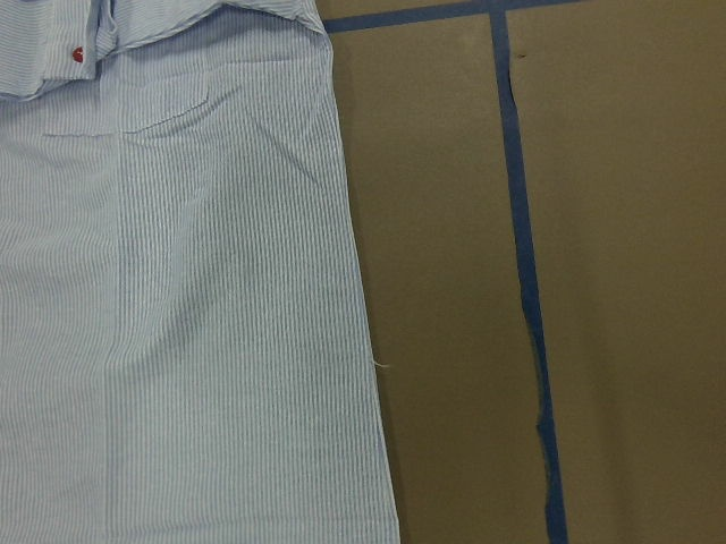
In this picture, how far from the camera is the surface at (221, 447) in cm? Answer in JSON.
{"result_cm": 29.5}
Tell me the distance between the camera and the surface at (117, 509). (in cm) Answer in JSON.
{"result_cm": 29.3}
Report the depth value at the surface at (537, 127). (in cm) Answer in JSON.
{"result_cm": 31.2}
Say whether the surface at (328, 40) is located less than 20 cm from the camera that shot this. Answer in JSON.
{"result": false}
